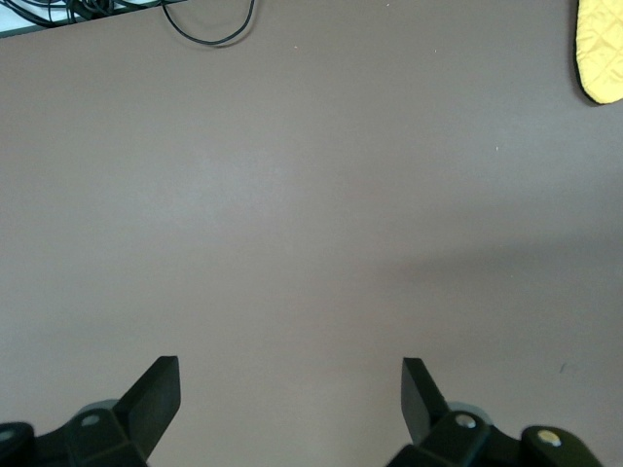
Question: From this vantage point, how far off is the spot at <207, 105>? Measure in centimeters. Answer in a sentence.
Answer: That's 62.0 cm.

Question: Compute the depth of the spot at <593, 409> in camera coordinates. Measure in centimeters. Answer in a sentence.
Answer: The camera is 62.4 cm from the spot at <593, 409>.

Question: Less than 100 cm between the lens and the spot at <375, 108>?
Answer: Yes

Question: Report the depth value at the spot at <406, 141>. Measure in centimeters. Tell me briefly.
Answer: Roughly 60.1 cm from the viewpoint.

Question: I'd like to know the distance between the spot at <593, 409> and the spot at <69, 317>. Measure in centimeters. Tell me briefly.
Answer: About 92.1 cm.

Question: Say how far the spot at <207, 105> is from the spot at <196, 373>. Measure in centimeters. Tell me briefly.
Answer: About 46.4 cm apart.

